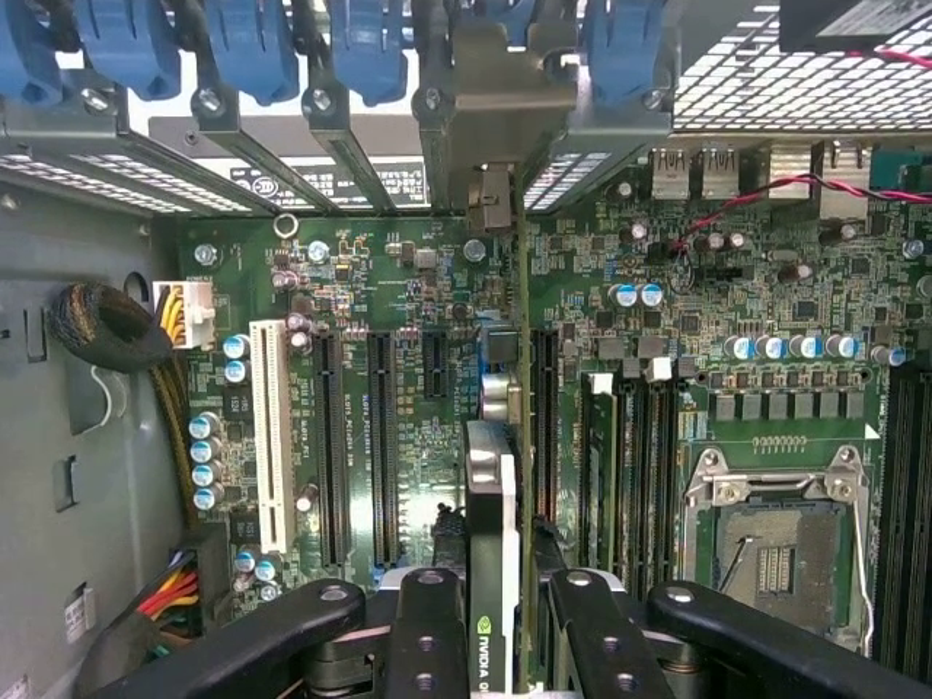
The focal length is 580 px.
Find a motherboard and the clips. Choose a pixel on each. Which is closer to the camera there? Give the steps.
Motherboard: pixel (727, 291), depth ≈ 22.0 cm
Clips: pixel (249, 44), depth ≈ 8.9 cm
Compare the depths: 8.9 < 22.0
Closer to the camera: clips
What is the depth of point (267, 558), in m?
0.22
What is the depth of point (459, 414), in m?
0.22
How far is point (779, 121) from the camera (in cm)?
17.0
